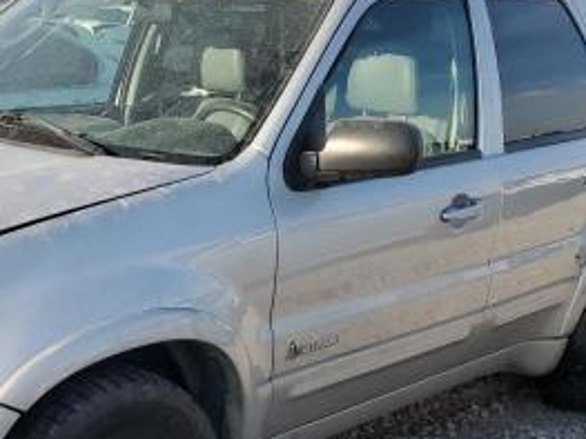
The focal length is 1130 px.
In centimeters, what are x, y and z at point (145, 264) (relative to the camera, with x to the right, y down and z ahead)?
(-35, 10, 266)

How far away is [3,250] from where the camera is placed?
7.96ft

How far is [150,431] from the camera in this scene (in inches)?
104

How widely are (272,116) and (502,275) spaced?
1.28 m

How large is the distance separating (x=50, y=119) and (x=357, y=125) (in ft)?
3.05

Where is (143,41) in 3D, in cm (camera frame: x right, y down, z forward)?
(-48, -57, 364)

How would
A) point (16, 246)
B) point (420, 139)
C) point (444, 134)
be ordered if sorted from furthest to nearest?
point (444, 134) > point (420, 139) > point (16, 246)

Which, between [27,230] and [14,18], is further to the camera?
[14,18]

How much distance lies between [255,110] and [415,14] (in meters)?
0.82

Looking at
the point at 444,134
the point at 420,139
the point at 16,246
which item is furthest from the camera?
the point at 444,134

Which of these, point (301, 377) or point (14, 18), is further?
point (14, 18)

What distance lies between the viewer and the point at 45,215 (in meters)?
2.59

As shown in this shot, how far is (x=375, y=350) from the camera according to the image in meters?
3.51

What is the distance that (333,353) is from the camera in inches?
131

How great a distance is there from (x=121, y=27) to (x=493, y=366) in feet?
6.10

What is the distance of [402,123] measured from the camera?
3.16 m

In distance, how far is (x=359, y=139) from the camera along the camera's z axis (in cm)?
308

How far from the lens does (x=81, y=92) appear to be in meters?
3.56

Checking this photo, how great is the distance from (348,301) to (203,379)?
0.57 meters

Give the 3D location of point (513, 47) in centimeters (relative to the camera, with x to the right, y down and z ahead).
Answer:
(76, -60, 422)

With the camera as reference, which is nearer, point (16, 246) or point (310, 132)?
point (16, 246)

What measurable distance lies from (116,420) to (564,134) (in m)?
2.51

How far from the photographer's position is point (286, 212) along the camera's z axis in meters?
3.08
